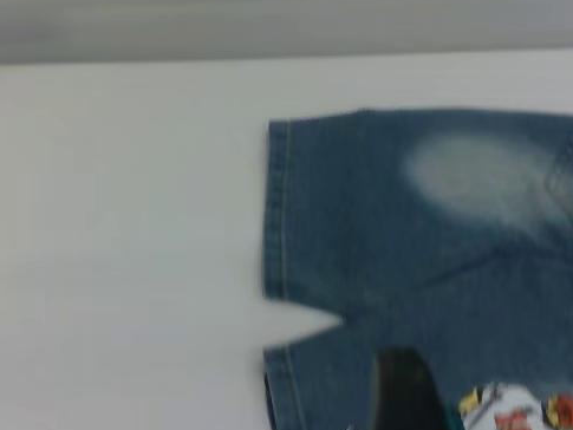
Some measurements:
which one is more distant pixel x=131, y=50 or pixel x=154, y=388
pixel x=131, y=50

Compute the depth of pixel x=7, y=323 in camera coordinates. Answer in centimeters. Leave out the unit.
53.7

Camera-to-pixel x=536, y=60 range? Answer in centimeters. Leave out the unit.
73.9

